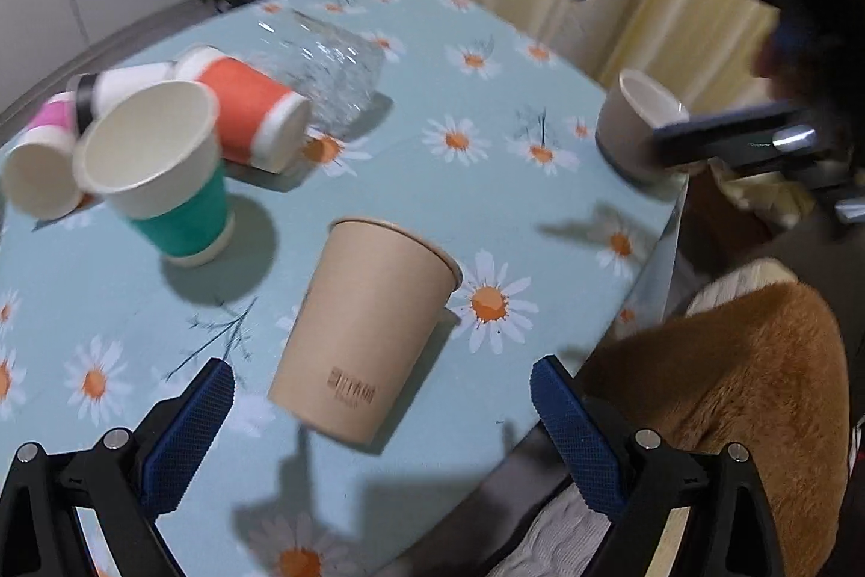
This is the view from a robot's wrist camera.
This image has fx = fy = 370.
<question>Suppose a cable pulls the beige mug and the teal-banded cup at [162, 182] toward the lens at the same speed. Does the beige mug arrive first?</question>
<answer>No</answer>
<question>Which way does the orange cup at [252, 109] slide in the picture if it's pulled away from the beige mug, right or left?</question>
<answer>Left</answer>
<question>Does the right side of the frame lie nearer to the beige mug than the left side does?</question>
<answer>Yes</answer>
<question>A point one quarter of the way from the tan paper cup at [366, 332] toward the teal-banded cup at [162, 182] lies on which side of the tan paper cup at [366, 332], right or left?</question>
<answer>Left</answer>
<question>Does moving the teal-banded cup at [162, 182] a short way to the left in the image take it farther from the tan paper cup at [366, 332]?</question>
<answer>Yes</answer>
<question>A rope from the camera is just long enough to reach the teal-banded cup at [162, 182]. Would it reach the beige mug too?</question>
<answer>No</answer>
